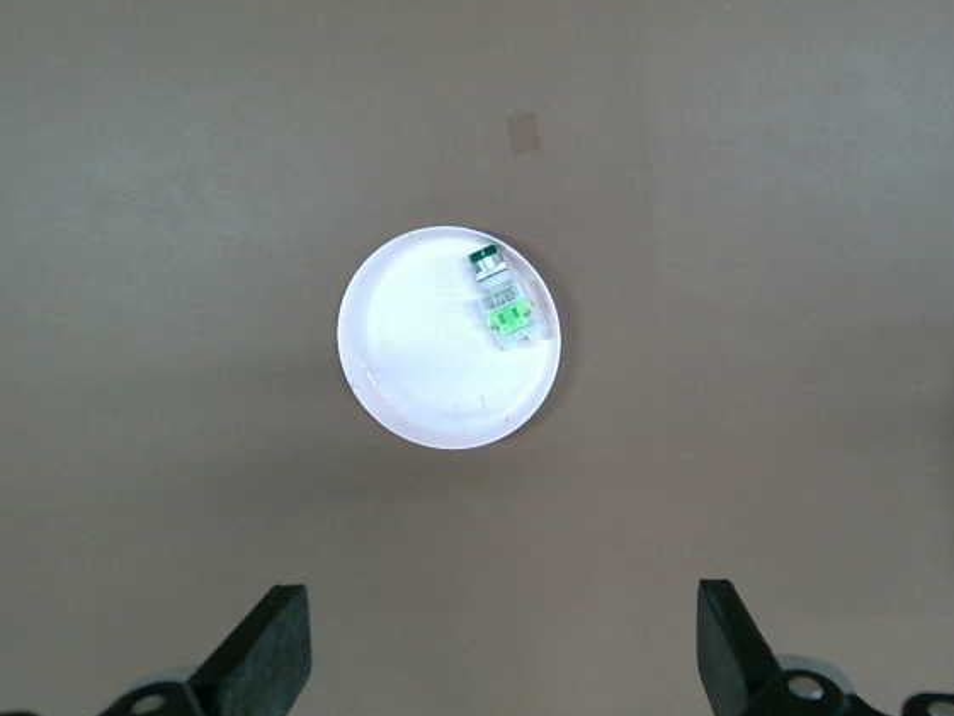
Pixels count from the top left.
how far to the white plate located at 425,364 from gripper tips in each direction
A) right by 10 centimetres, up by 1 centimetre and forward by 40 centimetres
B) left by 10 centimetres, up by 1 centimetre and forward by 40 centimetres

B) left by 10 centimetres, up by 1 centimetre and forward by 40 centimetres

